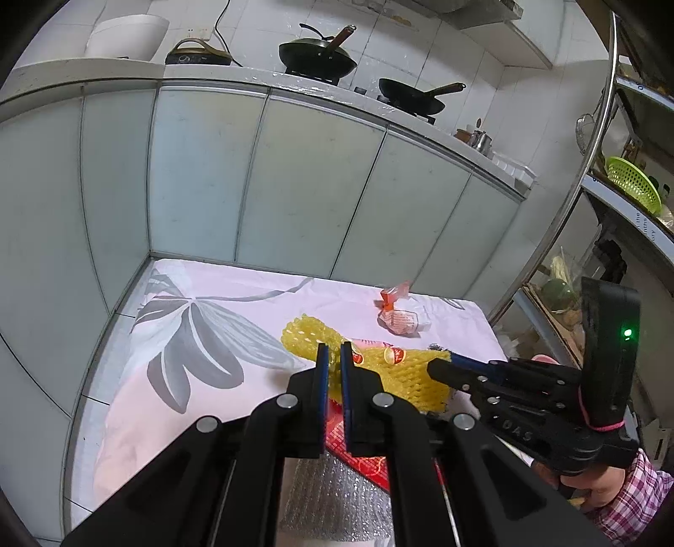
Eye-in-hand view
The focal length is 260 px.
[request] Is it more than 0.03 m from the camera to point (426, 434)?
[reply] Yes.
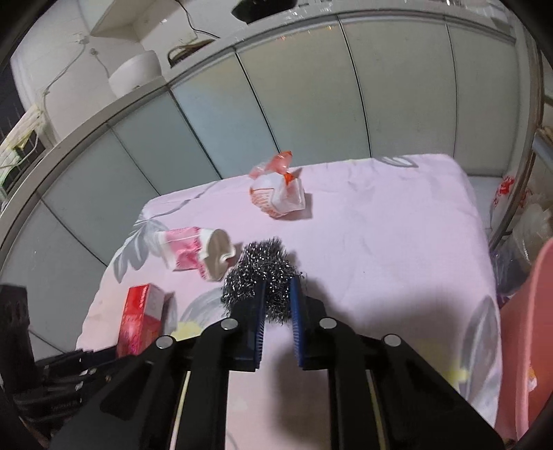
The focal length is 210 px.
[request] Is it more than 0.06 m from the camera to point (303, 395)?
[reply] Yes.
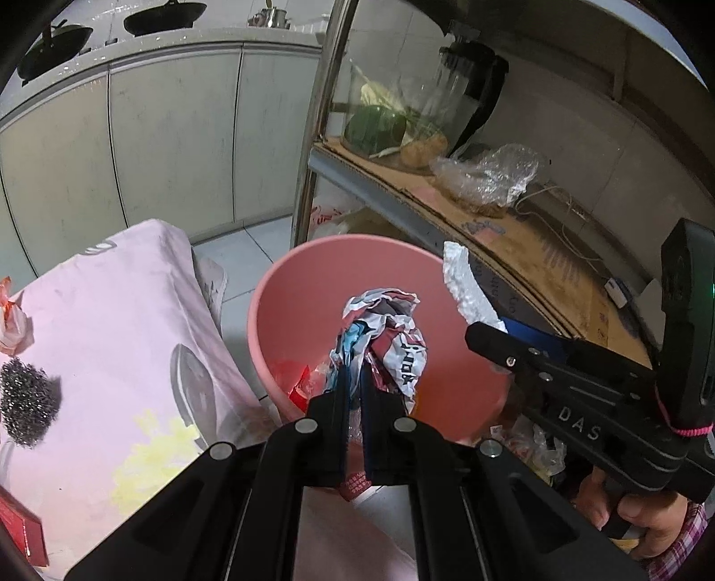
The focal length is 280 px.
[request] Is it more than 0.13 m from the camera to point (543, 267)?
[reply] Yes.
